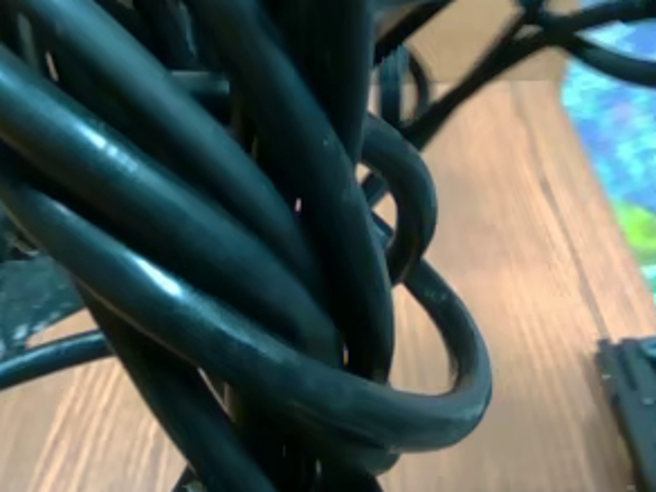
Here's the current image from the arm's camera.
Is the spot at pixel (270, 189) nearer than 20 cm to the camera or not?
yes

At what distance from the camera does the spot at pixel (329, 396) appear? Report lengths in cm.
roughly 7.8 cm

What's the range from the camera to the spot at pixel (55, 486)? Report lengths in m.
roughly 0.454 m

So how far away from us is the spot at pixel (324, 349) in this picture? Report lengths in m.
roughly 0.083 m

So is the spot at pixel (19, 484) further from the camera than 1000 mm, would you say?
no

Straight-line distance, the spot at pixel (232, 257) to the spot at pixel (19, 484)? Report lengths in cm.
roughly 44.7 cm

